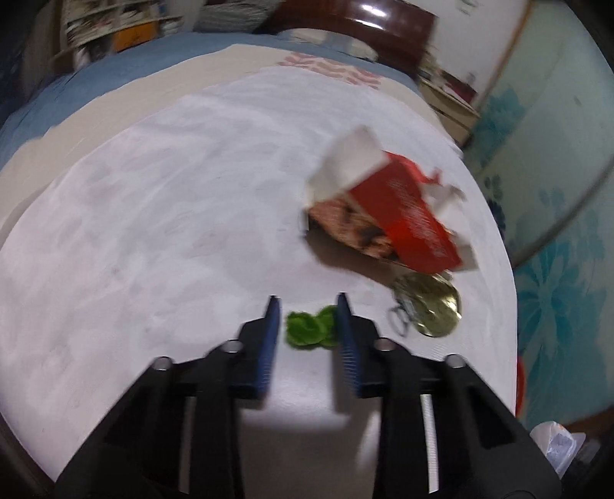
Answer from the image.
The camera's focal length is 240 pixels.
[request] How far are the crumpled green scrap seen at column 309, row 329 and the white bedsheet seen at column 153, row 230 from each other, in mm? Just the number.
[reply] 137
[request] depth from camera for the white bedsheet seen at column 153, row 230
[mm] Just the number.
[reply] 153
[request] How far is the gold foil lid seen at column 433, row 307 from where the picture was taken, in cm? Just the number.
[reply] 14.4
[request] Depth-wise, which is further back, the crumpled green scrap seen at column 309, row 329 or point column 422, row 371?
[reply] crumpled green scrap seen at column 309, row 329
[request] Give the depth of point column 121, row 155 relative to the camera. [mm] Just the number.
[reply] 197
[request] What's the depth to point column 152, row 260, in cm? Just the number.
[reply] 13.6
